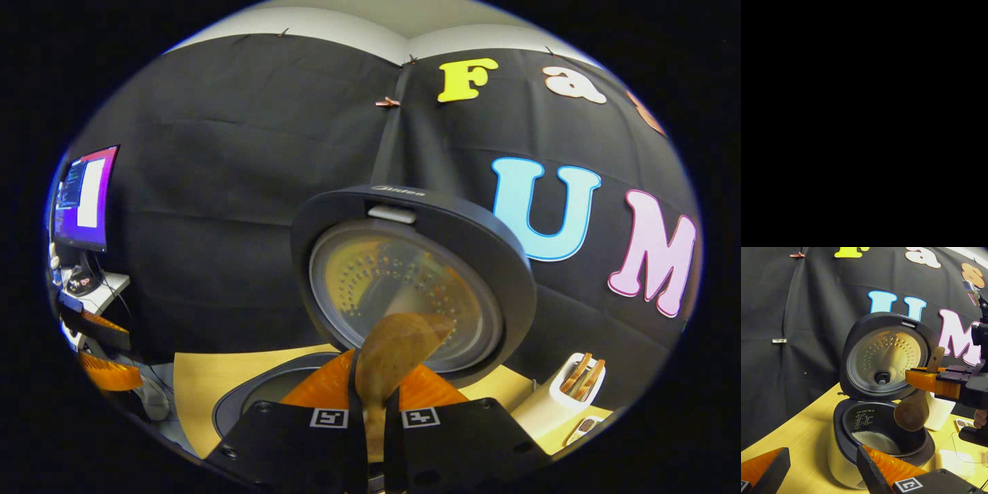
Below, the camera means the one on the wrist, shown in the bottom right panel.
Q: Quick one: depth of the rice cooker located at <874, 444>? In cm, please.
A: The rice cooker located at <874, 444> sits about 37.3 centimetres away.
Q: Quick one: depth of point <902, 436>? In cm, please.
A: Point <902, 436> sits about 37.7 centimetres away.
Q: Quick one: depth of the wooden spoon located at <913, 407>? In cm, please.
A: The wooden spoon located at <913, 407> sits about 32.8 centimetres away.
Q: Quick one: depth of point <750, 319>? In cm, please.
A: Point <750, 319> sits about 56.4 centimetres away.
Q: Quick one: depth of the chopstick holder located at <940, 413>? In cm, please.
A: The chopstick holder located at <940, 413> sits about 54.6 centimetres away.
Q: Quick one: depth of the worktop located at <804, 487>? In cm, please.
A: The worktop located at <804, 487> sits about 21.5 centimetres away.
